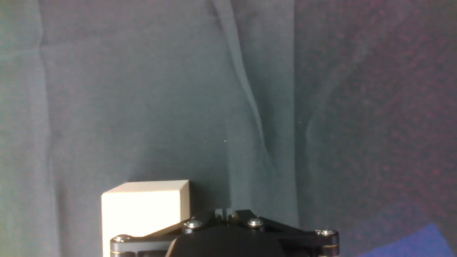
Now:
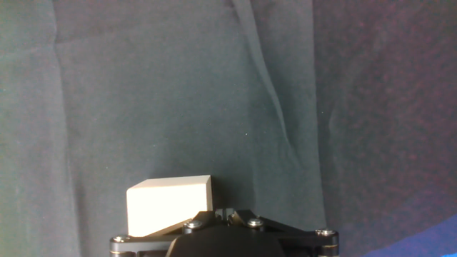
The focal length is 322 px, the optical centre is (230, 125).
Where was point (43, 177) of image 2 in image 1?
[25, 176]
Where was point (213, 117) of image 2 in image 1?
[193, 123]
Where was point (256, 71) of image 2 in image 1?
[237, 80]
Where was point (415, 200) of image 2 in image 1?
[387, 211]
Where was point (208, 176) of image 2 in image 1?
[186, 181]
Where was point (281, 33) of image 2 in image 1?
[263, 42]
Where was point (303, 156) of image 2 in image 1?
[279, 164]
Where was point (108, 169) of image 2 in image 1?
[88, 171]
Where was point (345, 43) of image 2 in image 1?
[324, 55]
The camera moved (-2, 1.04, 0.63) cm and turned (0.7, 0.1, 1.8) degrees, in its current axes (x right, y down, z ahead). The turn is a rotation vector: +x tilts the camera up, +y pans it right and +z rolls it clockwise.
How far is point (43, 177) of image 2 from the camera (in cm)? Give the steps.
In image 1: (25, 176)
Lens distortion: small
With the camera's turn undone = (25, 176) rotated by (-0.7, -0.1, -1.8) degrees = (26, 187)
Disparity in x = 26 - 43 = -17 px
Pixels from centre = 26 - 230 = -204 px
Depth = (focal length · move right - pixels from centre · move ahead) / disparity = (322 · (-2) - (-204) · 0.63) / (-17) = (-644 - (-128.52)) / (-17) = -515.48 / (-17) = 30.3 cm
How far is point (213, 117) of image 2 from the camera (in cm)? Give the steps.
In image 1: (193, 123)
Lens distortion: small
With the camera's turn undone = (193, 123) rotated by (-0.7, -0.1, -1.8) degrees = (192, 128)
Disparity in x = 192 - 213 = -21 px
Pixels from centre = 192 - 230 = -38 px
Depth = (focal length · move right - pixels from centre · move ahead) / disparity = (322 · (-2) - (-38) · 0.63) / (-21) = (-644 - (-23.94)) / (-21) = -620.06 / (-21) = 29.5 cm
